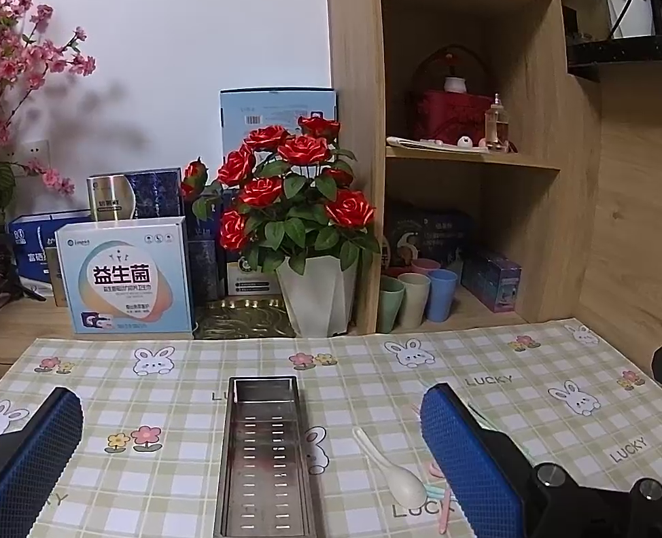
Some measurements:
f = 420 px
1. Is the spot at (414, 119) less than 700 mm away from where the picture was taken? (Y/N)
N
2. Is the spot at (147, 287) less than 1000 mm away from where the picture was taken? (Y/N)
Y
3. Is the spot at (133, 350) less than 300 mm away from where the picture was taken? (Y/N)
N
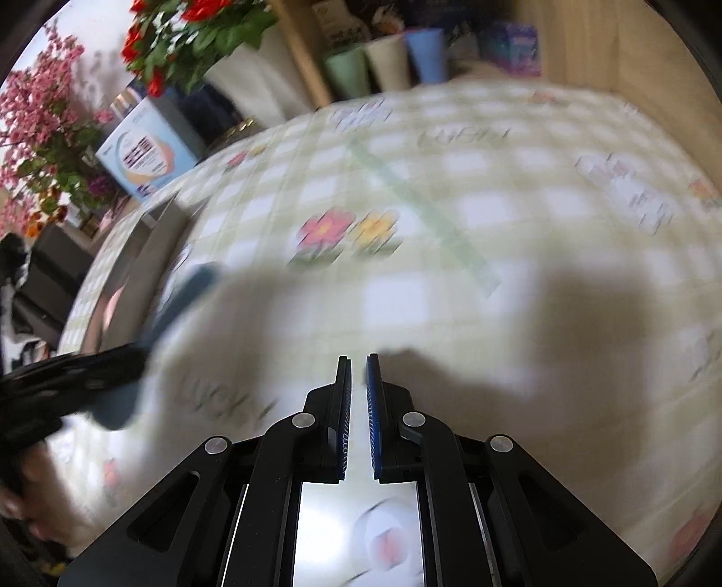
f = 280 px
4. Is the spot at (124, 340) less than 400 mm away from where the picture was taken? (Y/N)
Y
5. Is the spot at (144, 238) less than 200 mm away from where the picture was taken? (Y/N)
N
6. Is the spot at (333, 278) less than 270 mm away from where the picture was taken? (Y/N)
Y
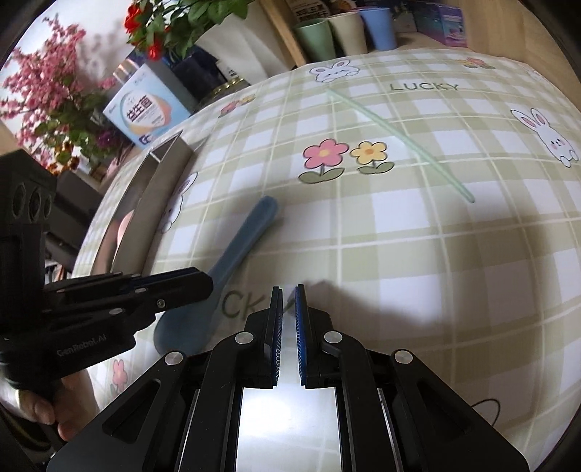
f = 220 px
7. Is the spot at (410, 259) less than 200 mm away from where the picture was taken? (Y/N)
Y
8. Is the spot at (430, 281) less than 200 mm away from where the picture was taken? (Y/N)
Y
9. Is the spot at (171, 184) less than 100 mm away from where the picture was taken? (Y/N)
N
